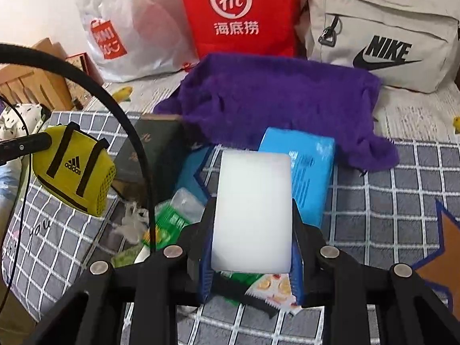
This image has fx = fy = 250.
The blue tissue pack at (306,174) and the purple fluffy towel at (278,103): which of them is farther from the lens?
The purple fluffy towel
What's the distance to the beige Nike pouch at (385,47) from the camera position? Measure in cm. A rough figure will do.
38 centimeters
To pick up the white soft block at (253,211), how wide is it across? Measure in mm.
30 millimeters
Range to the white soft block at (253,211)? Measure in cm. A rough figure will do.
9 centimeters
